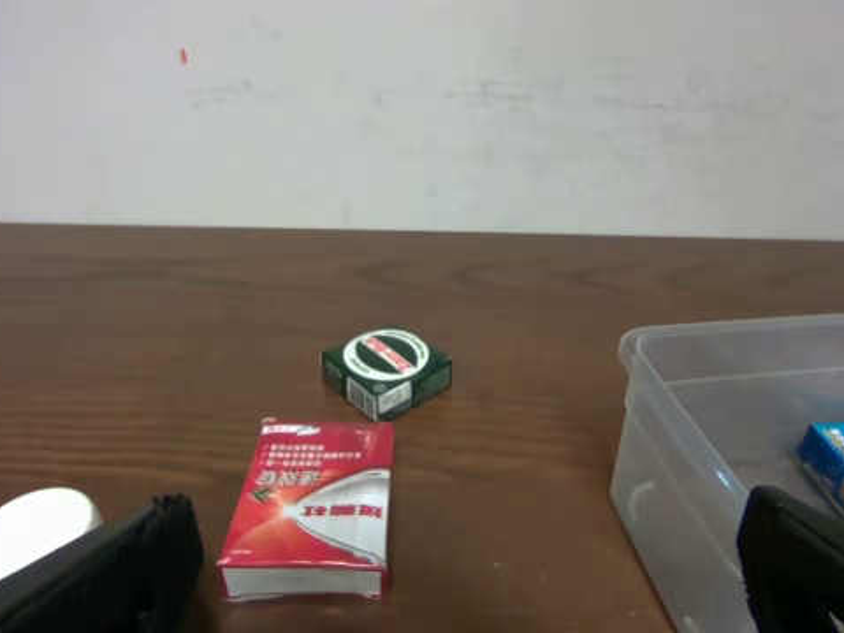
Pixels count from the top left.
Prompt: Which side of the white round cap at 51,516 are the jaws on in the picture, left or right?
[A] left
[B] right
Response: [B] right

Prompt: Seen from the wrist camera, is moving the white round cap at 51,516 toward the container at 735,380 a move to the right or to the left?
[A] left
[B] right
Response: [B] right

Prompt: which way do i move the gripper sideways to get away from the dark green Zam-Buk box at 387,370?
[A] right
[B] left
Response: [A] right

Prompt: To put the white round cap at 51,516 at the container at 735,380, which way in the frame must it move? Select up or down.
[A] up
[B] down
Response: [A] up

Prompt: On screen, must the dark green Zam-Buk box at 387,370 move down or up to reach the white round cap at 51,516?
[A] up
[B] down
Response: [B] down

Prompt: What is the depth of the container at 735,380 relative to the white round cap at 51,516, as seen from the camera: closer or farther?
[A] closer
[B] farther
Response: [B] farther

